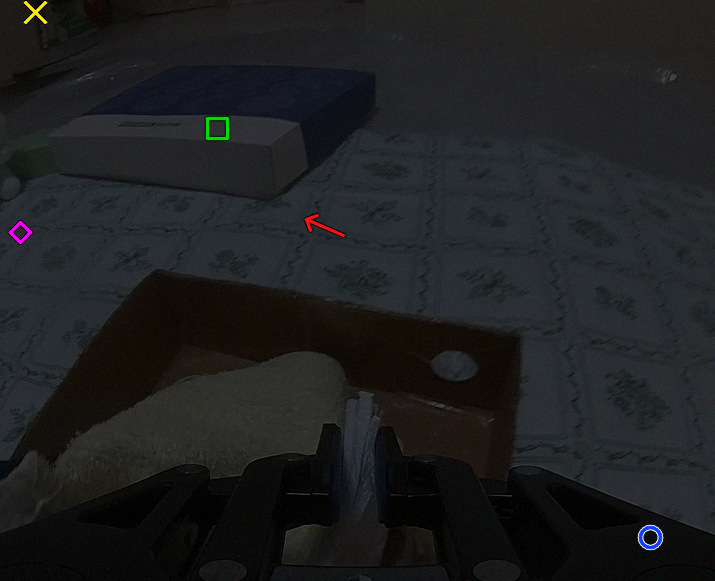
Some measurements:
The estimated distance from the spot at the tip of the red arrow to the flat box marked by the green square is 5.5 inches.
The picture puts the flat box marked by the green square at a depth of 17.1 inches.
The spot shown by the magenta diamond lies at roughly 17.0 inches from the camera.
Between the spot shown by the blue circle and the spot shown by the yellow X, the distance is 89.8 inches.
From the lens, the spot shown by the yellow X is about 53.3 inches away.
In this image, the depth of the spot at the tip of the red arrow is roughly 15.9 inches.
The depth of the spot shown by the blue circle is 2.3 inches.
